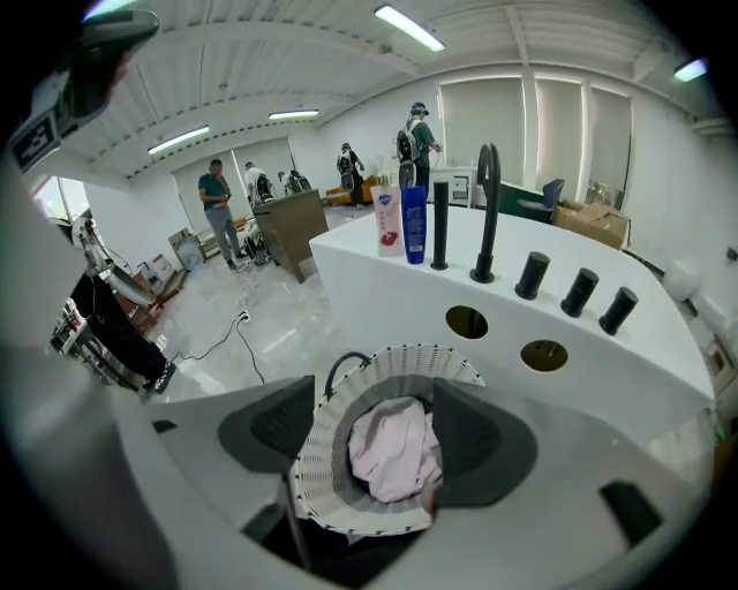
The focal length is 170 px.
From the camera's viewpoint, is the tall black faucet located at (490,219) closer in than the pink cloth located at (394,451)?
yes
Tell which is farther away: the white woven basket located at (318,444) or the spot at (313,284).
the spot at (313,284)
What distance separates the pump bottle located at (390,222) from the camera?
43.0 cm
